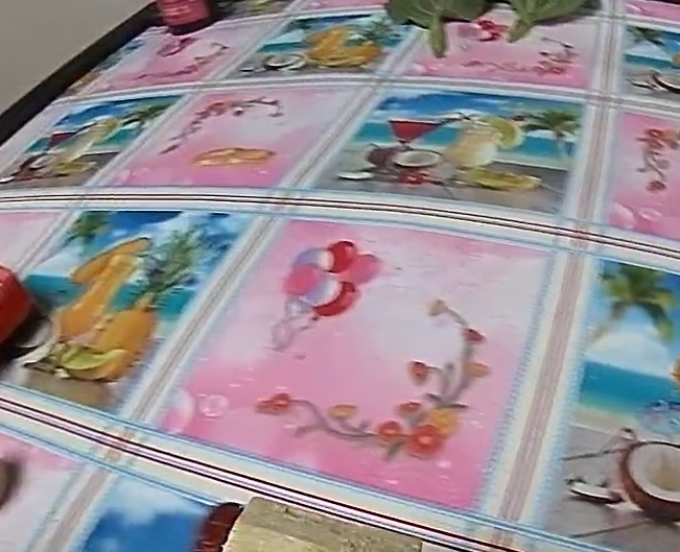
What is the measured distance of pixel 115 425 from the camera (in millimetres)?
239

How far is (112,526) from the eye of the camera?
203mm

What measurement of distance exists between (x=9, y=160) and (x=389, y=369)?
1.337ft

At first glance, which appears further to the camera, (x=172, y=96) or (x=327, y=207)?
(x=172, y=96)

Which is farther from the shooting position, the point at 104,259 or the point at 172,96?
the point at 172,96

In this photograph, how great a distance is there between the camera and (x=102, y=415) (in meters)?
0.24

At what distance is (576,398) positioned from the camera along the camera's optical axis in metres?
0.21

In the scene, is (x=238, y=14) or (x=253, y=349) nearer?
(x=253, y=349)

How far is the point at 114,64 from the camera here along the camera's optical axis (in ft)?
1.97

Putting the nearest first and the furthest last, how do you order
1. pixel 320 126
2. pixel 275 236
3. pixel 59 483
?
pixel 59 483
pixel 275 236
pixel 320 126

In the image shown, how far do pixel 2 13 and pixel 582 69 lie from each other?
174.9cm

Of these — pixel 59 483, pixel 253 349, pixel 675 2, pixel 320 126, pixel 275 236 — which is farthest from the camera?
pixel 675 2

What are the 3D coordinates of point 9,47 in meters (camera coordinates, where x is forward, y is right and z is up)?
(1.659, -0.945, 0.736)

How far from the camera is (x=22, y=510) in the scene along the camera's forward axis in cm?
21.5

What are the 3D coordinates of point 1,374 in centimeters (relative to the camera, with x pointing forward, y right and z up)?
(27.9, -16.4, -4.1)

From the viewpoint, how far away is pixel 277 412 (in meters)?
0.23

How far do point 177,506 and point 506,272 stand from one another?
0.523 feet

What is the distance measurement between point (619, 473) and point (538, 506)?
0.03m

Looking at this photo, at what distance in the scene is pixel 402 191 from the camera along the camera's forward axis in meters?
0.32

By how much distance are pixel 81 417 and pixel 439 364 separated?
5.75 inches

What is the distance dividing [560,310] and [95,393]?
19.3cm

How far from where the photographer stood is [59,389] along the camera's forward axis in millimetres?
262

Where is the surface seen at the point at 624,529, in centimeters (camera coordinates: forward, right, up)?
(17.1, 8.8, -7.2)
